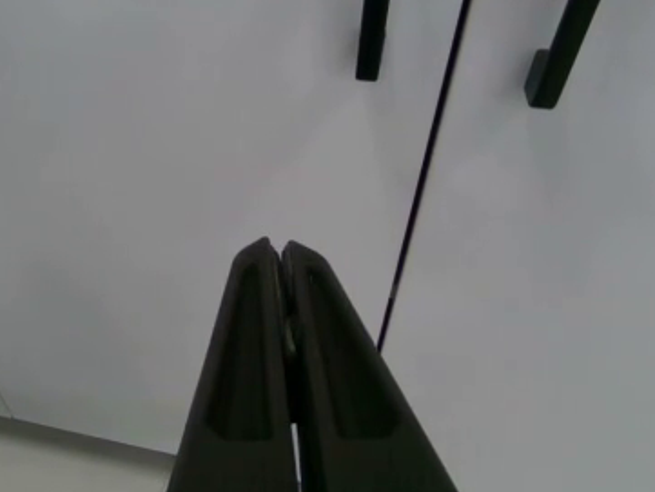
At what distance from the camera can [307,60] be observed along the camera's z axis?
30.0 centimetres

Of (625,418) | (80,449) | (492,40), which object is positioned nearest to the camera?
(492,40)

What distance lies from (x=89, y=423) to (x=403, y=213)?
1.484 ft

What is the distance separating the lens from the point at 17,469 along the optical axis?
683mm

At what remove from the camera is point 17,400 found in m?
0.606

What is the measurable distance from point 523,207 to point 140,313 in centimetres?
29.1

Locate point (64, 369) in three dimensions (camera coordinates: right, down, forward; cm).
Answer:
(-25.8, 12.0, 54.1)

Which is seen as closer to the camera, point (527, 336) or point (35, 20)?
point (35, 20)

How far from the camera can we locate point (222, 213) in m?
0.376

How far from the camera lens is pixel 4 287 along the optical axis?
0.469 metres

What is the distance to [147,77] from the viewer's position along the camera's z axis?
12.46 inches

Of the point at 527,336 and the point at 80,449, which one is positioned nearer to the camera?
the point at 527,336

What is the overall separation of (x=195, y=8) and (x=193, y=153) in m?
0.086

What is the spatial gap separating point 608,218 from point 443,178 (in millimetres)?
89

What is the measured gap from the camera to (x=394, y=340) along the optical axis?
43.4cm

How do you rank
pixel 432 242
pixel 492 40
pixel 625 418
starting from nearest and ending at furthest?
1. pixel 492 40
2. pixel 432 242
3. pixel 625 418

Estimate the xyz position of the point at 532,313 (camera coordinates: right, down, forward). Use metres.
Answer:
(0.127, 0.043, 0.396)

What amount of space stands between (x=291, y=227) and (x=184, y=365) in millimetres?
198

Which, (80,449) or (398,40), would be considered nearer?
(398,40)

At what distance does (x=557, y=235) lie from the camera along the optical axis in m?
0.352

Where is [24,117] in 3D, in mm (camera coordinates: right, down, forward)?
(-188, -80, 346)

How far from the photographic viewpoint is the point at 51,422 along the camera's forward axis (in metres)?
0.631

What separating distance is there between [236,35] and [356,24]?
59 mm
